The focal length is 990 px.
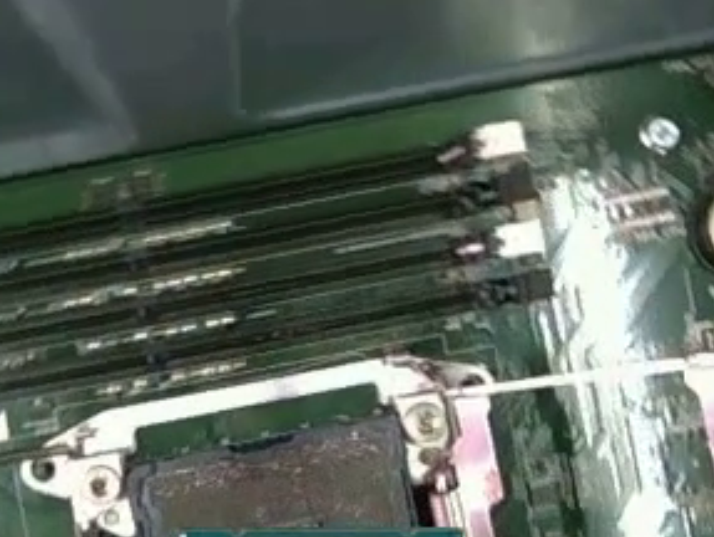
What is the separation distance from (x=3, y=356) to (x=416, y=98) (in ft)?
0.347

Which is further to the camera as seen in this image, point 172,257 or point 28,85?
point 172,257

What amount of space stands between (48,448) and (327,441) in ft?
0.194

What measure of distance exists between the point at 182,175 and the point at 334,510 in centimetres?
8.0

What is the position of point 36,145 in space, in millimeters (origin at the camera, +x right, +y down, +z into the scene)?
(-64, -25, 192)

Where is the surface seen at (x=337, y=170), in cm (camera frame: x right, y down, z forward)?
(-0.5, -2.1, 21.6)

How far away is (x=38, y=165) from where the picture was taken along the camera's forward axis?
0.686 feet

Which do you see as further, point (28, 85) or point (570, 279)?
point (570, 279)

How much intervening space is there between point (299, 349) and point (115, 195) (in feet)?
0.173

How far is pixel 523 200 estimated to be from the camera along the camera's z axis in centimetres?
20.6

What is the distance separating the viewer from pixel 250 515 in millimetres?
208

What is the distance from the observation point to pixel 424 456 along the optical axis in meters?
0.212

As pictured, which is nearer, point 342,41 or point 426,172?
point 342,41

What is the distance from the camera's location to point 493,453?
212 mm

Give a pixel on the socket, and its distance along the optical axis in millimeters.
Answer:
(262, 495), 209 millimeters

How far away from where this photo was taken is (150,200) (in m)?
0.213

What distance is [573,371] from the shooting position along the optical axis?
22.1cm

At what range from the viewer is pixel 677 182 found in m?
0.227
